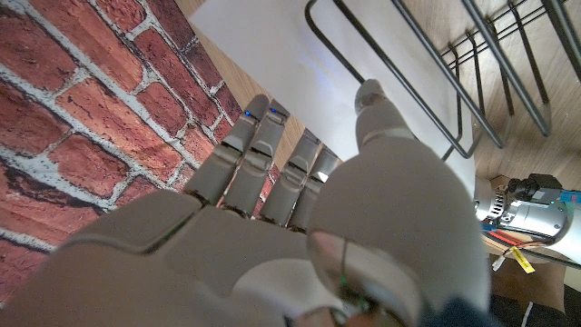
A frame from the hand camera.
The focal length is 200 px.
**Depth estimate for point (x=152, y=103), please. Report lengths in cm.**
36.1 centimeters

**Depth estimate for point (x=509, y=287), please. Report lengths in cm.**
81.7 centimeters

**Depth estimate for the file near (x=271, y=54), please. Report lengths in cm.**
12.3 centimeters

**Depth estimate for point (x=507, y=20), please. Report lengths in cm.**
23.1 centimeters

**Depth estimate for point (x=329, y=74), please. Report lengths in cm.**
13.7 centimeters

